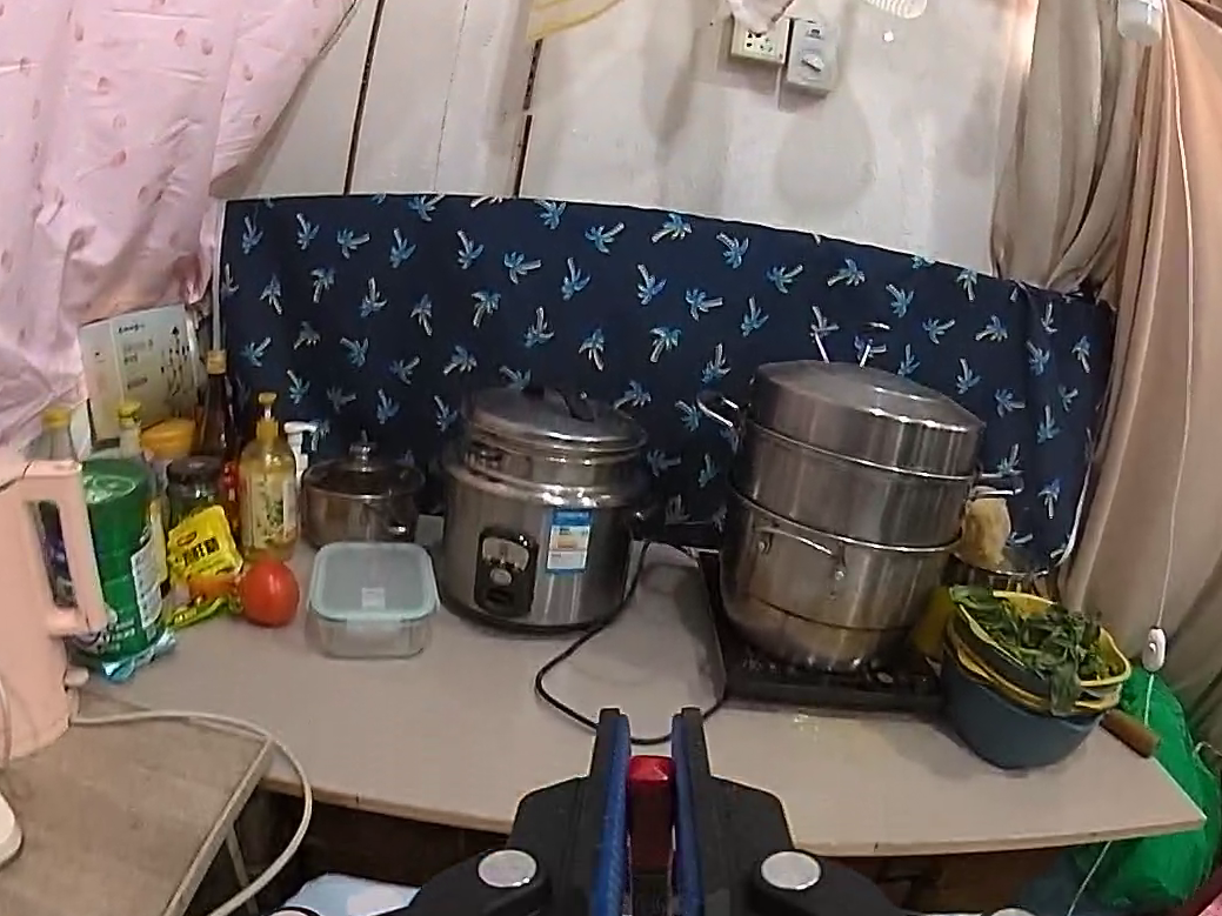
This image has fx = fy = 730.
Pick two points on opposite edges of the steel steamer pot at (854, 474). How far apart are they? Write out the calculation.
Actual size ≈ 26.4 cm
Edges: (730, 499), (956, 536)
Size in the image = √((956 - 730)² + (536 - 499)²) = 229 px
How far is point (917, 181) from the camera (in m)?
1.05
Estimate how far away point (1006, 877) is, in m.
0.83
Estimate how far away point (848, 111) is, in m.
1.00
